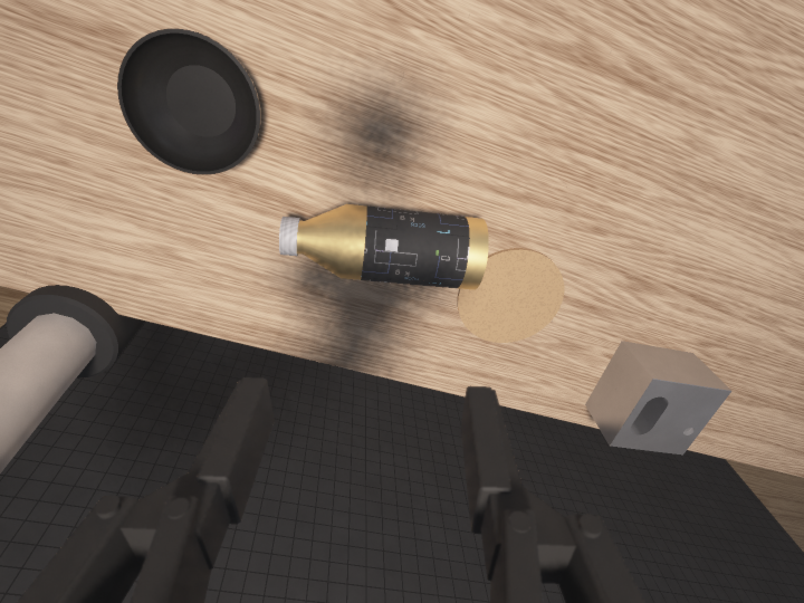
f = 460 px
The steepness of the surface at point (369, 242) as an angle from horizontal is 25 degrees.
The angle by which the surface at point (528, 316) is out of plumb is 90 degrees.
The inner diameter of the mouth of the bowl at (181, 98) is 9 centimetres.
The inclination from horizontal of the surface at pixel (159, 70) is 33 degrees.
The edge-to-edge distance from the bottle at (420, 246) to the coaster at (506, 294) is 1 centimetre.
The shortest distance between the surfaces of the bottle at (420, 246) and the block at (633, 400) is 19 centimetres.
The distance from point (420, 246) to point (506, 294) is 13 centimetres.
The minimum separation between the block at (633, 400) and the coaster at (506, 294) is 9 centimetres.
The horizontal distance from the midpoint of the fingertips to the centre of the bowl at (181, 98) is 13 centimetres.
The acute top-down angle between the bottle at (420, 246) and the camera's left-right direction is 8 degrees.
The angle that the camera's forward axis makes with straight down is 31 degrees.
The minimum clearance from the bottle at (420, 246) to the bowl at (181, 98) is 5 centimetres.
